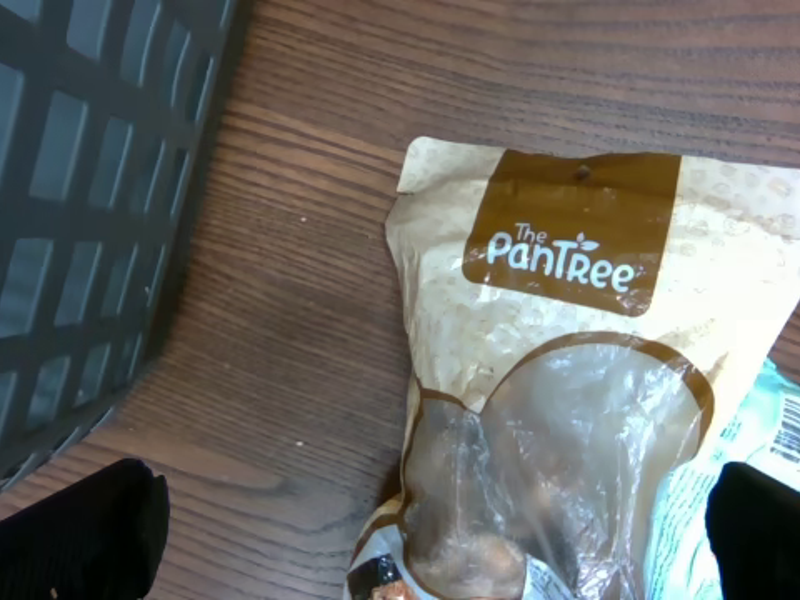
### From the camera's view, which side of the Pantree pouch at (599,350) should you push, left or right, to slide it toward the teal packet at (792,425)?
left

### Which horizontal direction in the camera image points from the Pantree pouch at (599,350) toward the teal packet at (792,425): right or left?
right

